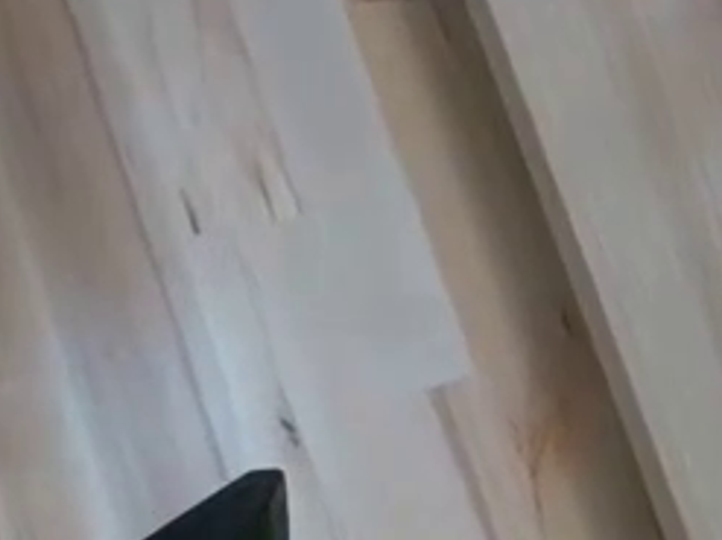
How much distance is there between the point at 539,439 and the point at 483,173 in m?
0.105

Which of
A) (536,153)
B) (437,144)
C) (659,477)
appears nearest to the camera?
(659,477)

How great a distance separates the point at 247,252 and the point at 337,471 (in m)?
0.078

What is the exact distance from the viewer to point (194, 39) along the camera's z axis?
342 mm

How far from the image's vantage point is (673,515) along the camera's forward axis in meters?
0.296

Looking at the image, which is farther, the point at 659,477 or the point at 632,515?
the point at 632,515

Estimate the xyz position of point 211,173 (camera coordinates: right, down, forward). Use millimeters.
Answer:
(-48, -31, 327)

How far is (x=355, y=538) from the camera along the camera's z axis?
30.0cm

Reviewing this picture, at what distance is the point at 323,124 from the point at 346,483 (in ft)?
0.423

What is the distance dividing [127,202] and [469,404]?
0.132 metres

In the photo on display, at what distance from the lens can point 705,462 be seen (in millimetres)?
304

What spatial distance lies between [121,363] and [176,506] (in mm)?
46

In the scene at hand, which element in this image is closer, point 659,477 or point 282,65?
point 659,477

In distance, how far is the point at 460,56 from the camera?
1.255 feet

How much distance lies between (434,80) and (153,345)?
15.3 cm

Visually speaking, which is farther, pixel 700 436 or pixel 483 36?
pixel 483 36

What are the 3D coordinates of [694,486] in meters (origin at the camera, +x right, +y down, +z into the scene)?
(0.111, 0.072, 0.299)

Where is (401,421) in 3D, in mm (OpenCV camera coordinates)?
(15, 52, 320)

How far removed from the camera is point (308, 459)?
30.4cm

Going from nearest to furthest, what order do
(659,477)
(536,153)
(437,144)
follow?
(659,477) < (536,153) < (437,144)

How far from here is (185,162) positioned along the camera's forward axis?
32.5 centimetres

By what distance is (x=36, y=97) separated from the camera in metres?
0.314

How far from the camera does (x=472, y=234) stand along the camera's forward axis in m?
0.356
